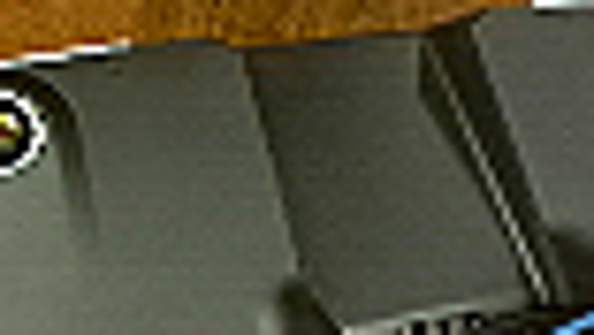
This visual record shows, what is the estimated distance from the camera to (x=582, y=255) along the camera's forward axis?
1.684 feet

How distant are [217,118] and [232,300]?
0.414ft

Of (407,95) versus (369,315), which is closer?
(369,315)

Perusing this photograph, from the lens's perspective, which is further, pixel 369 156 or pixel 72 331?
pixel 369 156

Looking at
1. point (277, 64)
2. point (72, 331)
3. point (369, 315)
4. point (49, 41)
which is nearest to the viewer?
point (72, 331)

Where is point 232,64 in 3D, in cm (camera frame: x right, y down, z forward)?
(-4.6, -7.2, 48.7)

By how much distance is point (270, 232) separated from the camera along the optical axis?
1.465ft

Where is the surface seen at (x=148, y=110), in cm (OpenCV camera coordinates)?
(-10.0, -3.8, 45.9)

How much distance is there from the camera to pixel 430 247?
51.0 cm

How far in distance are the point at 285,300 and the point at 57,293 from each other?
13.9cm

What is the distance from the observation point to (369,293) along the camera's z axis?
477 mm

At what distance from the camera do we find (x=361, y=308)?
47.1 cm

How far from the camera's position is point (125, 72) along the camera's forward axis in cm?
46.5

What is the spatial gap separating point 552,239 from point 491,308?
66 mm

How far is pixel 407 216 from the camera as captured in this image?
51.5 centimetres

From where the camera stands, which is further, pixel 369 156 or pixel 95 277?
pixel 369 156

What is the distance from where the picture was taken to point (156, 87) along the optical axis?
1.528 feet

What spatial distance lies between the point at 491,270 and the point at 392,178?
9.9cm

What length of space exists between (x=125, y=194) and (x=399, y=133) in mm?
224

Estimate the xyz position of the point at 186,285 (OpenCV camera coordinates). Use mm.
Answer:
(-69, 73, 421)

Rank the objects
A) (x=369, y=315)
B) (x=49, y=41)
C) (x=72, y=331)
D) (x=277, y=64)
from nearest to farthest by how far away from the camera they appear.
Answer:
(x=72, y=331) → (x=369, y=315) → (x=277, y=64) → (x=49, y=41)

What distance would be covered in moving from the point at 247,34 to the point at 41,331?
0.49 metres

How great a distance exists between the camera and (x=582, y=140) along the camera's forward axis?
1.813 feet
